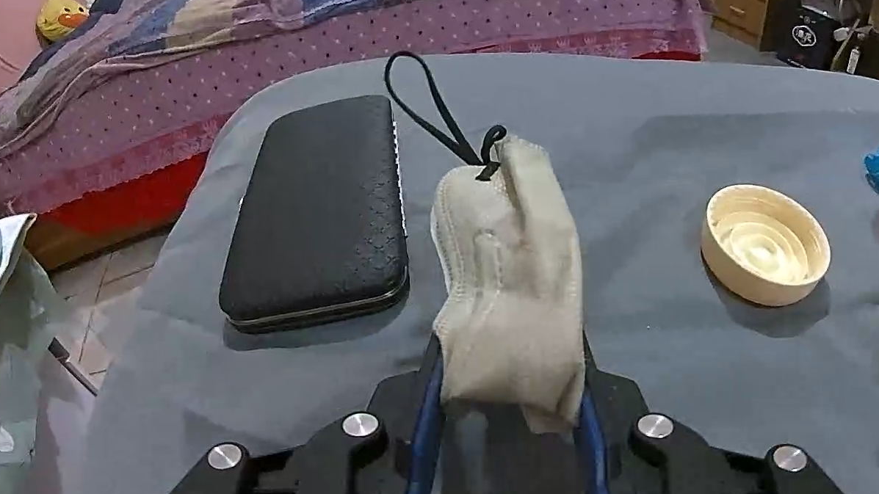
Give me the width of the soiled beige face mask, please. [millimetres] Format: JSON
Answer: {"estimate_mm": 33}
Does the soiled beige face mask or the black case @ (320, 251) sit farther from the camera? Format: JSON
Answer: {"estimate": "black case"}
